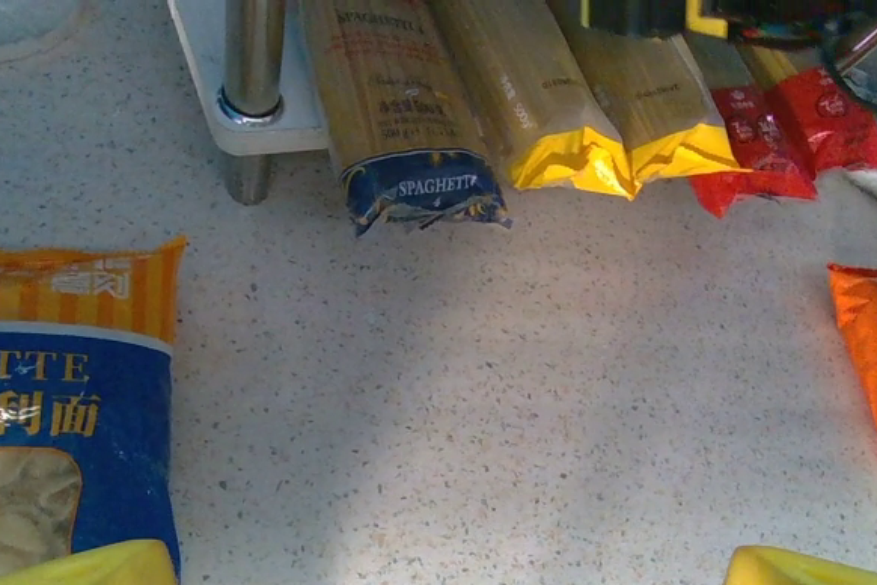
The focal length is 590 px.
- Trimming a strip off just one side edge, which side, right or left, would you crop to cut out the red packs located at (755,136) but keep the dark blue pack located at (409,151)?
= right
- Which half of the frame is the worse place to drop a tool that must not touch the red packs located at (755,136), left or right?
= right
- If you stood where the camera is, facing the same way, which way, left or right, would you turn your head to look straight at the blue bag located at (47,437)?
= left
